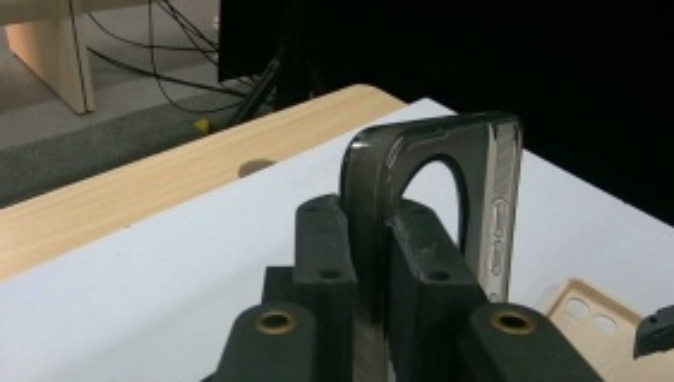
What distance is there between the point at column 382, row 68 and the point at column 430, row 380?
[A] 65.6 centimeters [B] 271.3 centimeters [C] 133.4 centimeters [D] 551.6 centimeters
C
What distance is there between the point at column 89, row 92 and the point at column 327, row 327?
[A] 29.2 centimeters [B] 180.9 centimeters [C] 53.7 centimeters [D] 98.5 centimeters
B
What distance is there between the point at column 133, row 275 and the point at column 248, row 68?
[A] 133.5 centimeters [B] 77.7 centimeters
A
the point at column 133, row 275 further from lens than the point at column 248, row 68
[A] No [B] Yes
A
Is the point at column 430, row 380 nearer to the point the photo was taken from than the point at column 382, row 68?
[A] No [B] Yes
B
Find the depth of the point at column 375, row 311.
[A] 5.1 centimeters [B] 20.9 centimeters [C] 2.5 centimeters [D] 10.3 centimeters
D
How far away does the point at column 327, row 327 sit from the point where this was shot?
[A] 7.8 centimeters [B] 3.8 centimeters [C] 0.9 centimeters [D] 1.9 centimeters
A
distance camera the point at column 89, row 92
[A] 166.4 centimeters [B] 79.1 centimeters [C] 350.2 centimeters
A
